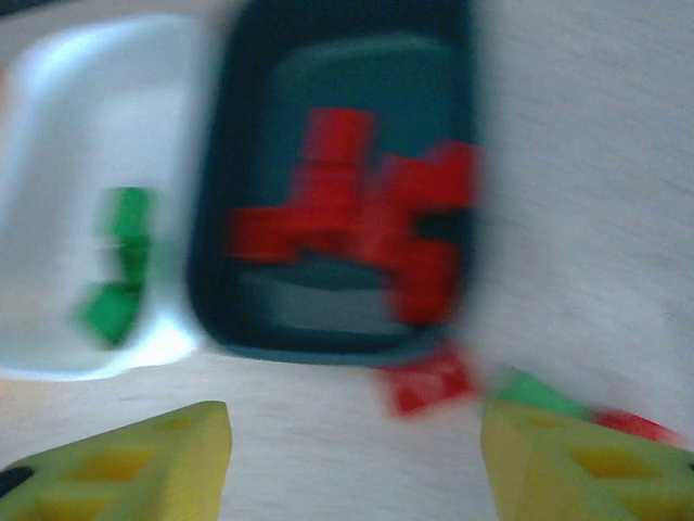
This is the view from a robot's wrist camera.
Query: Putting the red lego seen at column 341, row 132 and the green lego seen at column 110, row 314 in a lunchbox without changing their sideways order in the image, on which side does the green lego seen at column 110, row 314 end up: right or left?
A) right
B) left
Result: B)
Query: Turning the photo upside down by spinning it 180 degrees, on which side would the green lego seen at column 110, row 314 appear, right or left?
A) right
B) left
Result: A)
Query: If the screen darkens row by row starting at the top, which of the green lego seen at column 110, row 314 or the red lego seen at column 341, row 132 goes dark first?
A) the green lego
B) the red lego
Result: B)
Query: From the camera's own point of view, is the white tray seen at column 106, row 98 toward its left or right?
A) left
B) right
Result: A)
